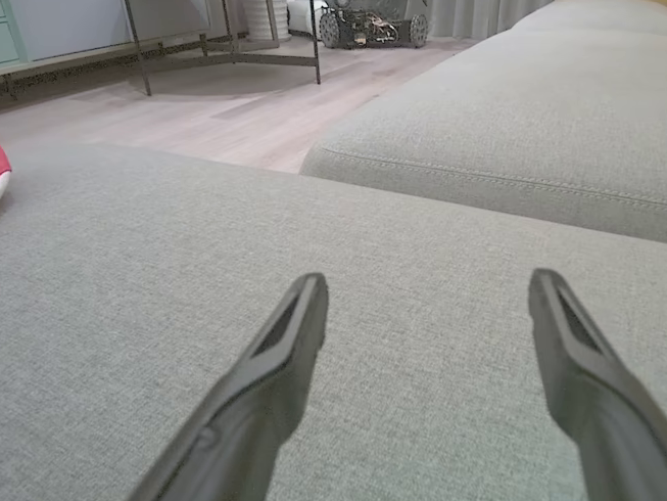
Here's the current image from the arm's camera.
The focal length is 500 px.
The surface at (x=663, y=14) is how far from the camera? Measure in cm.
Answer: About 165.7 centimetres from the camera.
Give the depth of the surface at (x=191, y=4) relative to the camera. Measure in cm.
Answer: 270.1 centimetres.
Is the camera closer to the surface at (x=252, y=284) than to the surface at (x=568, y=457)? Write 1 for yes and 0 for no.
Answer: 0
the depth at the surface at (x=146, y=294)? Measure in cm.
Answer: 26.8 centimetres from the camera.
How far does the surface at (x=146, y=294) sit from the surface at (x=178, y=313)? Measure in cm.
Answer: Straight line: 2.7 centimetres.
What distance is the surface at (x=178, y=313) from the camera at? Measure in cm.
Answer: 25.0 centimetres or so.
